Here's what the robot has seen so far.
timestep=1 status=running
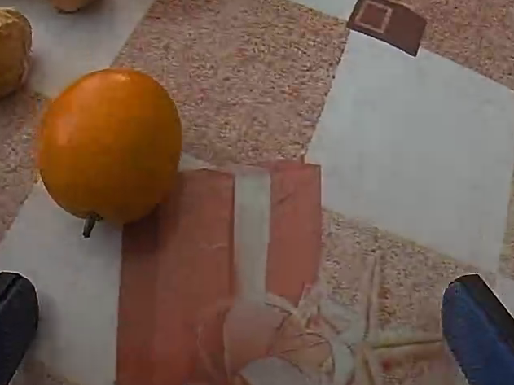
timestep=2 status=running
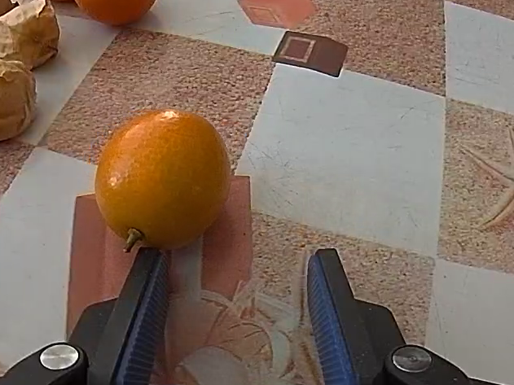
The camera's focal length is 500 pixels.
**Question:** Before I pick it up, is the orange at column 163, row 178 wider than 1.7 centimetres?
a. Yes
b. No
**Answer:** a

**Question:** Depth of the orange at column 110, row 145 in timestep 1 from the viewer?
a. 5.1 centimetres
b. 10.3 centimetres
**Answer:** b

